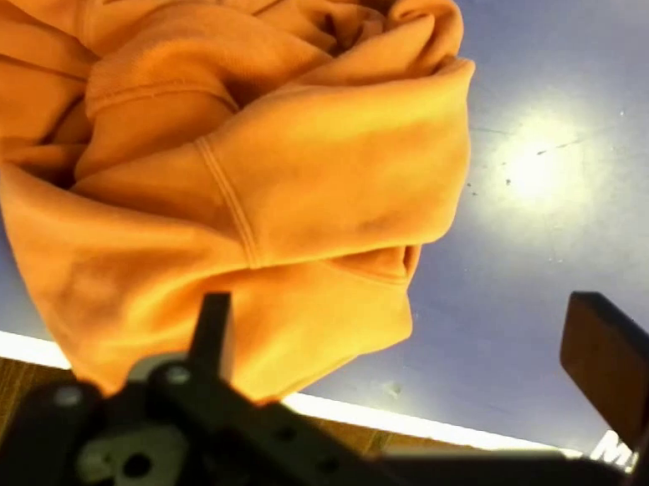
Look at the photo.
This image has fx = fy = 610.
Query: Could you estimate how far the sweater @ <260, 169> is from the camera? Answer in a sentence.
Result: I'd estimate 32.7 centimetres.
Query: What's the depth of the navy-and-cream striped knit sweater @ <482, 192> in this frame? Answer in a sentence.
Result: I can't find the navy-and-cream striped knit sweater in this picture.
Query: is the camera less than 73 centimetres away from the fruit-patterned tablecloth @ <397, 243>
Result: The camera can't see the fruit-patterned tablecloth from here.
